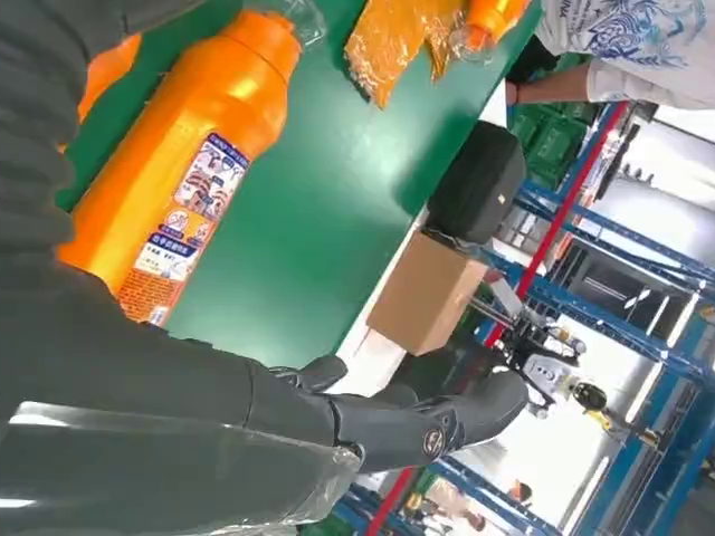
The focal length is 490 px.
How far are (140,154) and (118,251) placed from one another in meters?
0.058

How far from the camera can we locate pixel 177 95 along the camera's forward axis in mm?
298

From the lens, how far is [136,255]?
0.987 ft

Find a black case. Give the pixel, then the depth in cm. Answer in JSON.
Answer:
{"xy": [478, 184], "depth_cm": 87.5}

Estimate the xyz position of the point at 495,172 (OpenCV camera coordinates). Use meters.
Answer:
(0.256, -0.177, 0.873)

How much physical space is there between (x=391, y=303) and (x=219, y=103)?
660mm

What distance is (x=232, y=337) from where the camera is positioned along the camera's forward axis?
0.562 meters

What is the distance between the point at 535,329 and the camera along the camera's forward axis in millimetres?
3254

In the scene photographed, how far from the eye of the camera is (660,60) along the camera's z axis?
2.785 ft

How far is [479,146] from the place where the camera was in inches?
34.53

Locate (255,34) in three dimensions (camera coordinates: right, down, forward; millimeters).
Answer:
(-65, -152, 321)

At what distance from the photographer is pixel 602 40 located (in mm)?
905

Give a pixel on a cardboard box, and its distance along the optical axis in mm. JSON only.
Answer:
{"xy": [421, 293], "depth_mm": 907}

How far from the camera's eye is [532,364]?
3.145 m
